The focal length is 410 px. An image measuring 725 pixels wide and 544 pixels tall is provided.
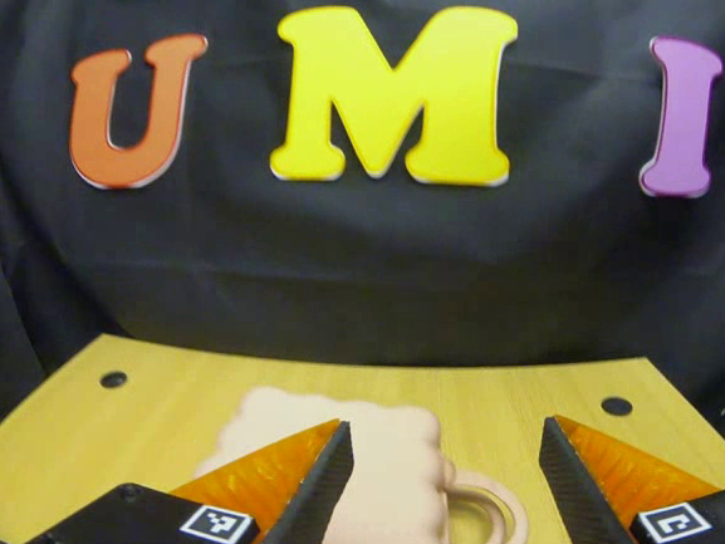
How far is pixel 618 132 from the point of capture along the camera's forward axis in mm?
461

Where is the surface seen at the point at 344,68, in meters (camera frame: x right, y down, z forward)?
(-0.039, -0.310, 0.478)

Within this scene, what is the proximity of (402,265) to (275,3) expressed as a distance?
493 millimetres

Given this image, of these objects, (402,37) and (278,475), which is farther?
(402,37)

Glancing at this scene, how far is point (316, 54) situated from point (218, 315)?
47.8 centimetres

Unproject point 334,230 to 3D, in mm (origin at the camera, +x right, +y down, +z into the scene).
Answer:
(-41, -66, 563)

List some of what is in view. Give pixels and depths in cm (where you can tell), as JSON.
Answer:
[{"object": "wooden table", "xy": [156, 402], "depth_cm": 53.4}, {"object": "looped handle", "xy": [499, 540]}, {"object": "small cream-pink suitcase", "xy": [376, 522]}]

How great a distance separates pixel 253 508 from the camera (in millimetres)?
84

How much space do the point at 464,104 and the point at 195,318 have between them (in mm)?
570

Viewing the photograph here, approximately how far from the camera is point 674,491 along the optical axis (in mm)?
63

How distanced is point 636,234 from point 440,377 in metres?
0.412

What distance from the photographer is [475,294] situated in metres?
0.581

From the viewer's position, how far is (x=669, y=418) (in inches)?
16.36

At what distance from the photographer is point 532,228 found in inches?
20.94

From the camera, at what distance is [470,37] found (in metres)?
0.443

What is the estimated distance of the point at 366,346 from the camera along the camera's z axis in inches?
24.90

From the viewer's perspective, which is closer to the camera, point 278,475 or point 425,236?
point 278,475
